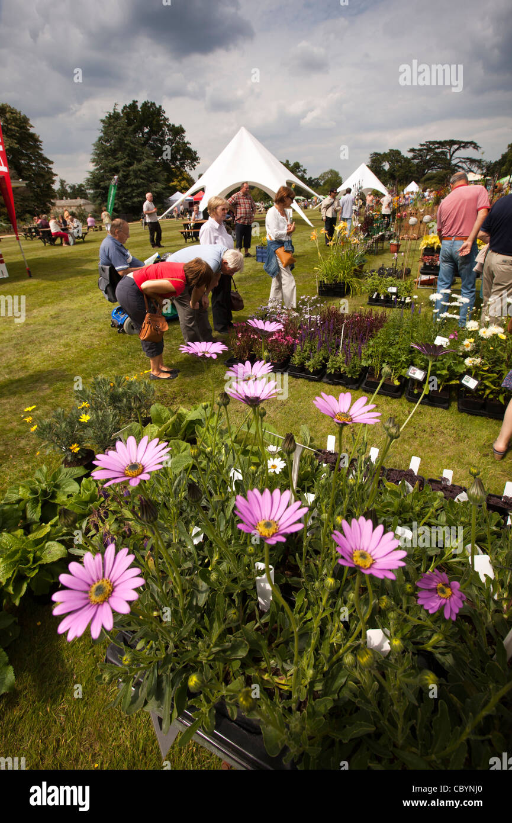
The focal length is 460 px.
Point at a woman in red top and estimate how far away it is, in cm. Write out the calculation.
Position in the image: (160, 291)
Opposite edges: (150, 379), (177, 263)
Span in the image = sqrt((177 - 150)**2 + (379 - 263)**2) = 119 px
True span ~ 110.1 cm
Distance = focal length * true span / span in the image = 460 * 110.1 / 119 = 425.6 cm
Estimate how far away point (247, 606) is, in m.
1.977
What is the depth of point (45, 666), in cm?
240.9
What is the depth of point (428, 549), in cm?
201.9
